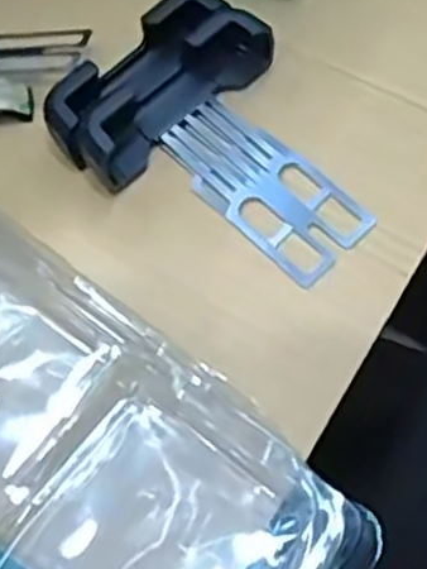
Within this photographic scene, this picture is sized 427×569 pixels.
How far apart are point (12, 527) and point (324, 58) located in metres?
0.239

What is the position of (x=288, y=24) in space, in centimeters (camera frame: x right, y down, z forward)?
(3.6, -12.6, 40.8)

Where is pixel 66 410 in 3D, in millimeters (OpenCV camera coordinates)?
(-55, 47, 340)

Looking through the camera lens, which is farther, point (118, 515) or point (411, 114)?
point (411, 114)

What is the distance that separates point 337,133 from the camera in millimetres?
380

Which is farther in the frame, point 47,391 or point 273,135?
point 273,135

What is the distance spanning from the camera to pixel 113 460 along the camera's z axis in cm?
33.3

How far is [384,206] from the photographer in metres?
0.363

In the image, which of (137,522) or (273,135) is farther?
(273,135)

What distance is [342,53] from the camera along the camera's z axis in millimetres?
398

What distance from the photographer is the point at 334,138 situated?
379 millimetres

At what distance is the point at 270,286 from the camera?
358 millimetres

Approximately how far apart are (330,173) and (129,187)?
89 millimetres

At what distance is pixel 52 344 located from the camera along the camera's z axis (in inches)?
13.73

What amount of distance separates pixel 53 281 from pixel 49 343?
2.5 centimetres

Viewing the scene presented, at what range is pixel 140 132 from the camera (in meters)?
0.386

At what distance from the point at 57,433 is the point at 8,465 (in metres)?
0.021

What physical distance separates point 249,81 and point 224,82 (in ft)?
0.039

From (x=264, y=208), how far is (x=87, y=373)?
10.0cm

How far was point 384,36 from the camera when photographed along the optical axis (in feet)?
1.308

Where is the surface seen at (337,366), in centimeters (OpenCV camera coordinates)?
(4.9, 3.2, 34.4)
